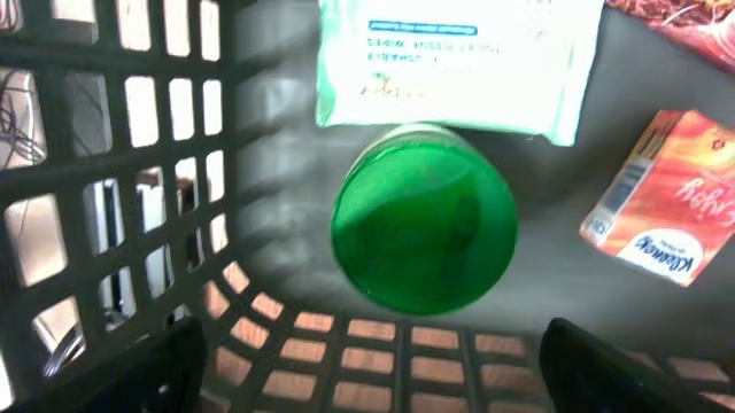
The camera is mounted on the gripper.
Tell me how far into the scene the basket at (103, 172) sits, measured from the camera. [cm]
About 12.8 centimeters.
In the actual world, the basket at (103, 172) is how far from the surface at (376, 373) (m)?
Approximately 0.147 meters.
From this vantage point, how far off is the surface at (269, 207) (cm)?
Its depth is about 22.2 centimeters.
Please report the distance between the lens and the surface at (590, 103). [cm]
Maybe 18.9 centimeters.
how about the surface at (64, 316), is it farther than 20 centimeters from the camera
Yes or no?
No
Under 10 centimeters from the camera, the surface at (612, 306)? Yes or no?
No
